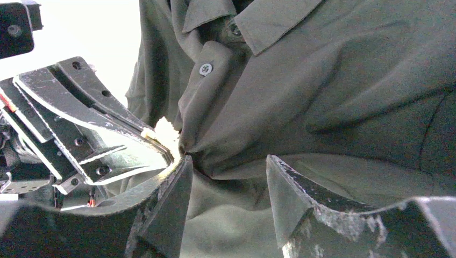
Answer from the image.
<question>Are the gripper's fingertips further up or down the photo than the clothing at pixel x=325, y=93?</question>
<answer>The gripper's fingertips are further down in the photo.</answer>
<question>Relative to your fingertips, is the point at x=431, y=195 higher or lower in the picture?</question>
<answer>In the picture, the point at x=431, y=195 appears lower than the fingertips.</answer>
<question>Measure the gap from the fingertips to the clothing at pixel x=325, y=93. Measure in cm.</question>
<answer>Around 10.7 cm to the clothing at pixel x=325, y=93.</answer>
